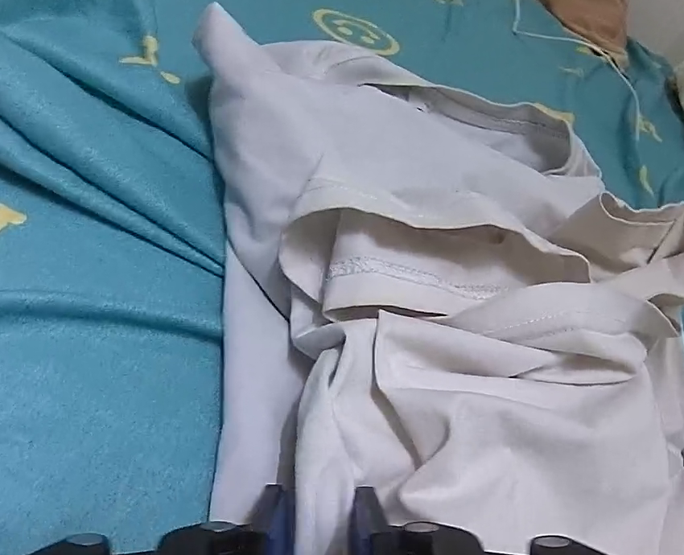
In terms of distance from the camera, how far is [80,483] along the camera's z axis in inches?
6.96

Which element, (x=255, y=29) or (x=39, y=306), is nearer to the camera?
(x=39, y=306)

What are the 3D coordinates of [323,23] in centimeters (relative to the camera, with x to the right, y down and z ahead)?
(-1.4, -20.2, 44.8)

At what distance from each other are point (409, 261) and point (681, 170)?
650mm

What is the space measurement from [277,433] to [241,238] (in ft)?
0.28

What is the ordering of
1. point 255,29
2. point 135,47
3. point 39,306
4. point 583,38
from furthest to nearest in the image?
point 583,38 > point 255,29 > point 135,47 > point 39,306

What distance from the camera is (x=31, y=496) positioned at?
0.547ft

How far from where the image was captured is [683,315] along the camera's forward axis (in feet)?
1.56

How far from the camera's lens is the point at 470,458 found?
0.534 ft

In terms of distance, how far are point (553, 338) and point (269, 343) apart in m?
0.10

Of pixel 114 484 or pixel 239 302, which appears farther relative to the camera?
pixel 239 302

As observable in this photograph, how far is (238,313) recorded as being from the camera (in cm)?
22.6

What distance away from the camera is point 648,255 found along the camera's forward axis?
0.891ft

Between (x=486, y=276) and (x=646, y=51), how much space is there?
1.07 metres

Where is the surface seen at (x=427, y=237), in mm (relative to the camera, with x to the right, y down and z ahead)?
(29, -14, 207)

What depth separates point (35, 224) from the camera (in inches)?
9.20

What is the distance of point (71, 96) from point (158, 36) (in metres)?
0.11

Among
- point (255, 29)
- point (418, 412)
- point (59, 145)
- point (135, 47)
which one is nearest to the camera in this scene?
point (418, 412)

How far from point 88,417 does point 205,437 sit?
0.141 feet

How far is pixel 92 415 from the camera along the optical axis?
0.19 metres

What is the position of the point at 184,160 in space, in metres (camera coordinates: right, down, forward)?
(-0.074, -0.057, 0.278)

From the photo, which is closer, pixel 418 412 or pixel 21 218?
pixel 418 412

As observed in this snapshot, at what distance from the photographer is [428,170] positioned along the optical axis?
0.871 ft
